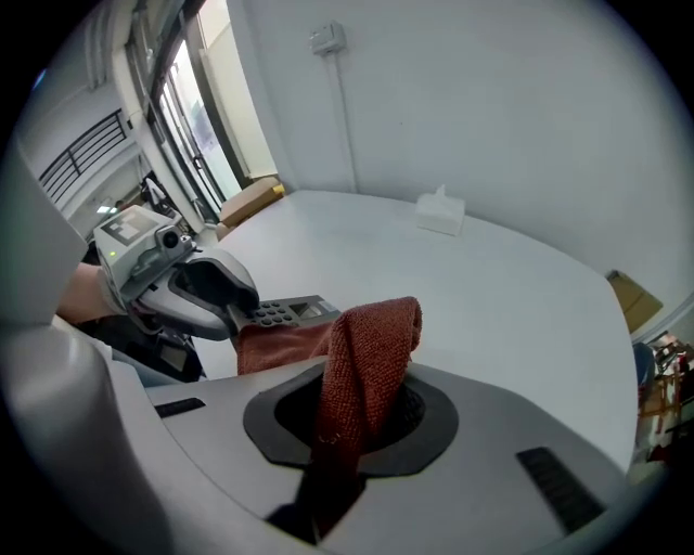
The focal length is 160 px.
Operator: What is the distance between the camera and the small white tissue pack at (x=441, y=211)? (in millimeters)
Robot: Approximately 297 millimetres.
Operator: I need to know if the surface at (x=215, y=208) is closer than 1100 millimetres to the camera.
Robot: Nope
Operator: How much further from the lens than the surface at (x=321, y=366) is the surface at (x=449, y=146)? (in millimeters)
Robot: Something like 248 millimetres.
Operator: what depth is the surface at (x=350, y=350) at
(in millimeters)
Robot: Looks like 71 millimetres.
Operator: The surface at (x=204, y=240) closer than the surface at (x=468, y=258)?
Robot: Nope
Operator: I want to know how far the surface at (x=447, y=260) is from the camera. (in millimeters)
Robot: Maybe 274 millimetres.
